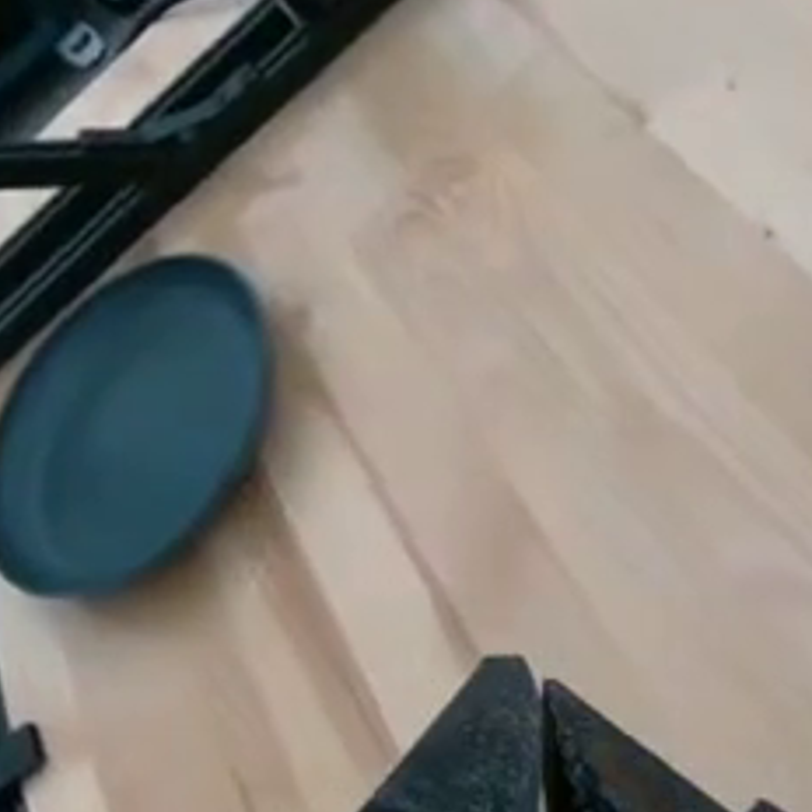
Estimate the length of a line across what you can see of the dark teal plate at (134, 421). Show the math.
Real span ≈ 19.1 cm
Edges: (18, 582), (241, 276)
Apparent span = √((241 - 18)² + (582 - 276)²) = 379 px
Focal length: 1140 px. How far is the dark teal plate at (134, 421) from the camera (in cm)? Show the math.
Distance from the camera = focal length × real span / apparent span = 1140 × 19.1 / 379 = 57.5 cm
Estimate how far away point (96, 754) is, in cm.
52.5
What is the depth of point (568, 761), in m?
0.086
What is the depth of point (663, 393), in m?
0.441
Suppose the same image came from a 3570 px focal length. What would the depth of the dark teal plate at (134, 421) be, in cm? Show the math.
Distance from the camera = focal length × real span / apparent span = 3570 × 19.1 / 379 = 179.9 cm
